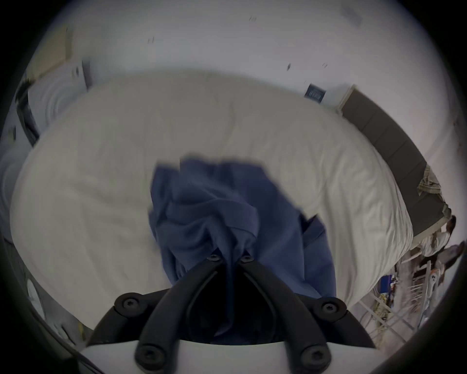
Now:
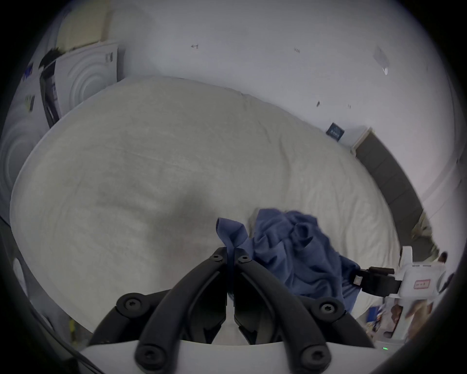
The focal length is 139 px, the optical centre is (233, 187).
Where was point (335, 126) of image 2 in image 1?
[314, 88]
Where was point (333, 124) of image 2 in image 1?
[310, 86]
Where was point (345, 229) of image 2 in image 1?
[327, 185]
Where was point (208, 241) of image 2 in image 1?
[127, 202]
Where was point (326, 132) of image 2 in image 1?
[304, 94]
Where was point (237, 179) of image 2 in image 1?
[167, 141]
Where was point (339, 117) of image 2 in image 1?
[316, 78]
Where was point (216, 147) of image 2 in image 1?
[154, 119]
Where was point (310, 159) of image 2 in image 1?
[274, 114]
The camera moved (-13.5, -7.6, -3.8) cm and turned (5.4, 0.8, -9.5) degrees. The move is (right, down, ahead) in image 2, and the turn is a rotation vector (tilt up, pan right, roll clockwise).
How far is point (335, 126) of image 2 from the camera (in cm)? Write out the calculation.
Same point in image 1: (314, 88)
Lens distortion: too large to triangulate
Depth by eye ≈ 91.8 cm
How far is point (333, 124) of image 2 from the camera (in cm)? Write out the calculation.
Same point in image 1: (310, 86)
Lens distortion: too large to triangulate
Depth by eye ≈ 90.8 cm
